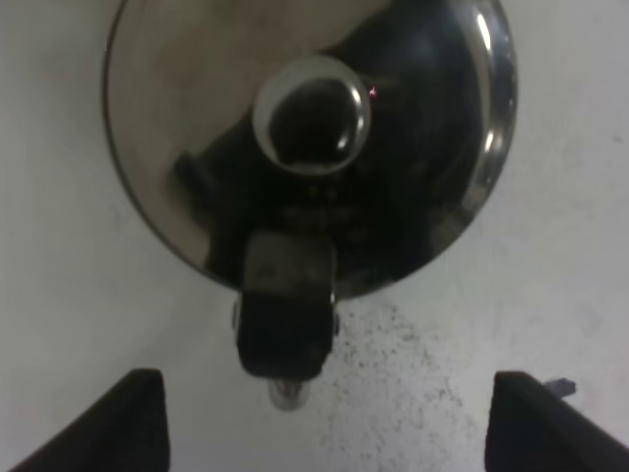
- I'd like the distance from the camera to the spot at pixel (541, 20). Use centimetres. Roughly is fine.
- 20 centimetres.
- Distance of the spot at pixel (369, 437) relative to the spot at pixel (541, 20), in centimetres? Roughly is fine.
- 15 centimetres.
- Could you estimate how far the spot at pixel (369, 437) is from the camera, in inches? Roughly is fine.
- 9 inches.
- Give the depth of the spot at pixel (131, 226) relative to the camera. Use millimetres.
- 212 millimetres.
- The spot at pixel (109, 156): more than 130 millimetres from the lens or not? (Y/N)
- Y.
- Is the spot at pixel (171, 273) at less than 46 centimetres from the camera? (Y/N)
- Y.
